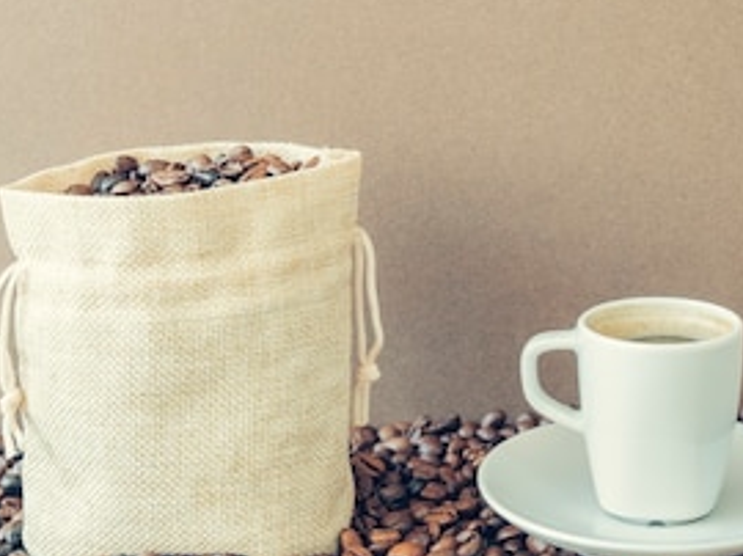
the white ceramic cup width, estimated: 2.6 inches
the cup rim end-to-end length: 2.2 inches
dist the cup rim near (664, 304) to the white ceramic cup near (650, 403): 2.0 inches
